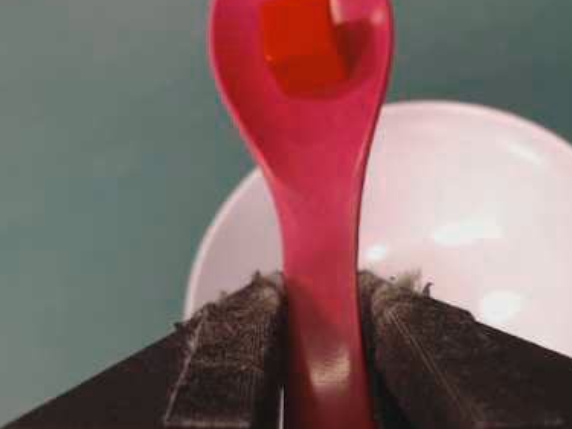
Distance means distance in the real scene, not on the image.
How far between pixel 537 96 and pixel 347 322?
0.303 meters

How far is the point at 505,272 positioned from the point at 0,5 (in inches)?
12.39

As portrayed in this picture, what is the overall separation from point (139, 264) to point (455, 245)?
140mm

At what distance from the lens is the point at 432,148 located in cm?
35.6

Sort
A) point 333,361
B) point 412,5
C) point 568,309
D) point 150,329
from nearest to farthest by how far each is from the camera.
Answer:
point 333,361 → point 568,309 → point 150,329 → point 412,5

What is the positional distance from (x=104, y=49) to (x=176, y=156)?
0.080m

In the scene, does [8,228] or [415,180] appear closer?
[415,180]

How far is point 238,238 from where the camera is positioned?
367 mm

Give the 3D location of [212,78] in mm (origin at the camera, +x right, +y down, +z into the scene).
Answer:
(-35, -64, 471)

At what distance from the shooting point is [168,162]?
0.453 meters

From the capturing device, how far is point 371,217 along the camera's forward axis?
374mm

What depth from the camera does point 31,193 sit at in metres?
0.463

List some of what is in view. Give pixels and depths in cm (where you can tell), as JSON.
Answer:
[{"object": "red block", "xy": [304, 40]}, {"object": "white bowl", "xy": [491, 251], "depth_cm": 36.3}, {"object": "pink spoon", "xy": [308, 81]}]

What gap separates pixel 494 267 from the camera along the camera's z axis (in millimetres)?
362

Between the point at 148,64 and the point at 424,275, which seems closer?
the point at 424,275

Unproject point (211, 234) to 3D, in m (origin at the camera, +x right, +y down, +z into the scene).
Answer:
(-0.027, 0.007, 0.364)

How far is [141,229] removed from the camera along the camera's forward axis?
0.439m

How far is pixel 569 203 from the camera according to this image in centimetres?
33.2
